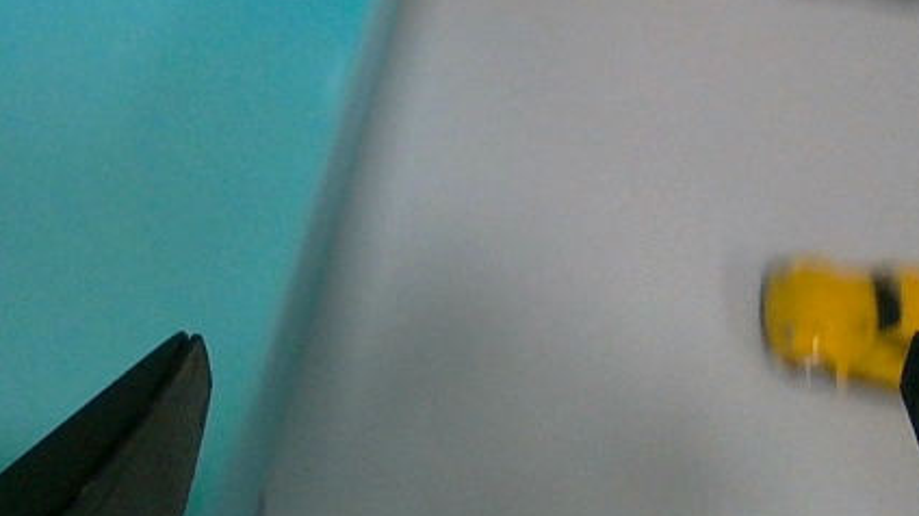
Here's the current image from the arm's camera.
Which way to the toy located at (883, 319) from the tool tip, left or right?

Right

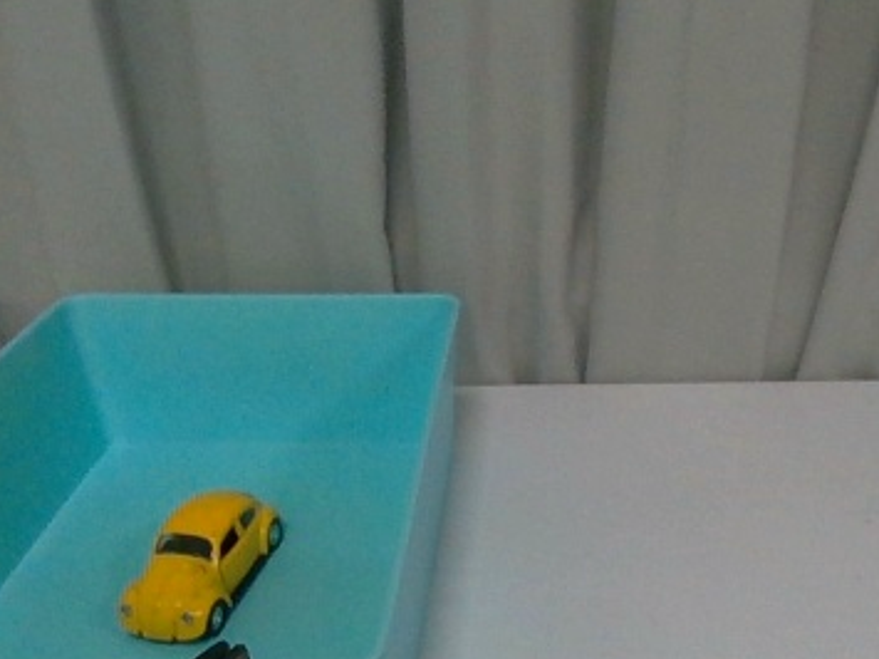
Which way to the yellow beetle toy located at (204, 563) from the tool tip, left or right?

Left

